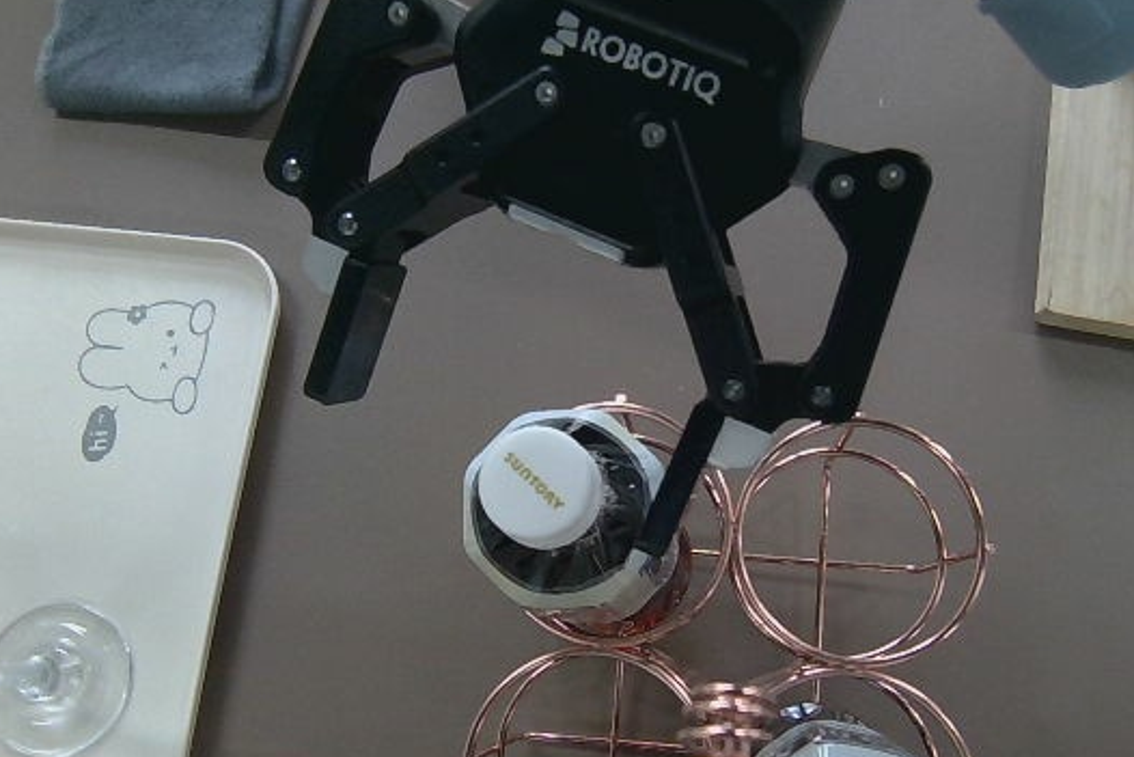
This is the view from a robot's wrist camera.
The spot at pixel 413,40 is 0.271 m above the tabletop.
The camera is 0.470 m above the tabletop.
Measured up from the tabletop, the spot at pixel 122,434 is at 0.000 m.
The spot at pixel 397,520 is 0.000 m above the tabletop.
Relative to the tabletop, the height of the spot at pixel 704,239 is 0.270 m.
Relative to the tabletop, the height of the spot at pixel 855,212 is 0.270 m.
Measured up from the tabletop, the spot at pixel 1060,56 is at 0.260 m.
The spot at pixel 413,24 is 0.274 m above the tabletop.
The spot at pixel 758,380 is 0.252 m above the tabletop.
